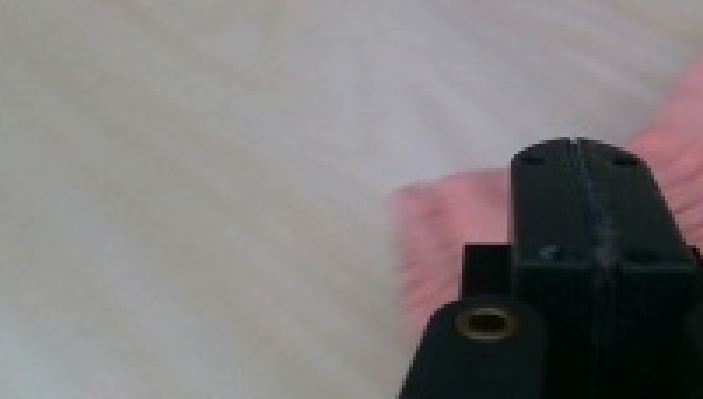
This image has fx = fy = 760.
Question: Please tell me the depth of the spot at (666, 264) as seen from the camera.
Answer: roughly 2.9in

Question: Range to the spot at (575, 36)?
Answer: roughly 8.3in

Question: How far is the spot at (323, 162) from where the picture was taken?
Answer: roughly 8.2in

